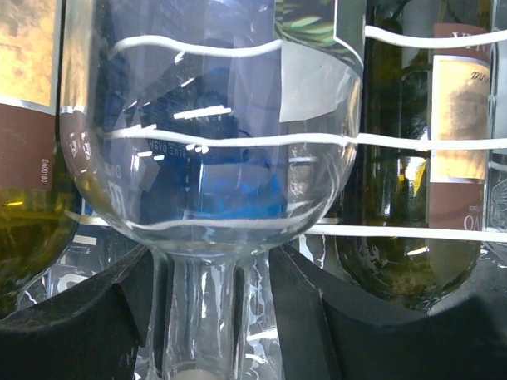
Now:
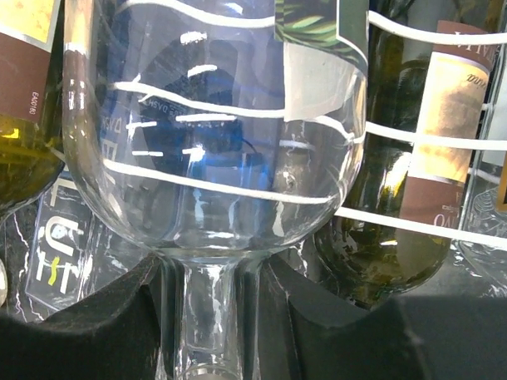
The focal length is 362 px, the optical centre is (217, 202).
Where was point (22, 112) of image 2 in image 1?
[34, 182]
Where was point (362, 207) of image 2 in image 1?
[387, 219]
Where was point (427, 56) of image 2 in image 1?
[426, 58]
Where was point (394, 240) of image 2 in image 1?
[424, 247]
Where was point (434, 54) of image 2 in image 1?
[436, 57]
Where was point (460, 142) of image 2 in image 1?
[476, 143]
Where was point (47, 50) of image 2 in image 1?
[51, 113]
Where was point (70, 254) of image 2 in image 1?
hidden
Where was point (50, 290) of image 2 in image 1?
hidden
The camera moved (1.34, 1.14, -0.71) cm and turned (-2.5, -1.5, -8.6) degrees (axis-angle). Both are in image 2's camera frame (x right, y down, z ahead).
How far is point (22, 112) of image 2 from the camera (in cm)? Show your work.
In image 1: (34, 182)
Lens distortion: small
Corrected for the turn = (34, 182) rotated by (2.5, 1.5, 8.6) degrees = (51, 140)
Parallax in x = 51 - 22 = 29 px
Pixels from centre = 51 - 217 = -166 px
Depth = (focal length × move right - pixels from centre × move ahead) / parallax = (362 × 1.34 - (-166) × (-0.71)) / 29 = (485.08 - 117.86) / 29 = 367.22 / 29 = 12.7 cm
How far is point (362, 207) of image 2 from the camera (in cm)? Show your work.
In image 1: (387, 219)
Lens distortion: small
Corrected for the turn = (387, 219) rotated by (2.5, 1.5, 8.6) degrees = (395, 230)
Parallax in x = 395 - 362 = 33 px
Pixels from centre = 395 - 217 = 178 px
Depth = (focal length × move right - pixels from centre × move ahead) / parallax = (362 × 1.34 - 178 × (-0.71)) / 33 = (485.08 - (-126.38)) / 33 = 611.46 / 33 = 18.5 cm
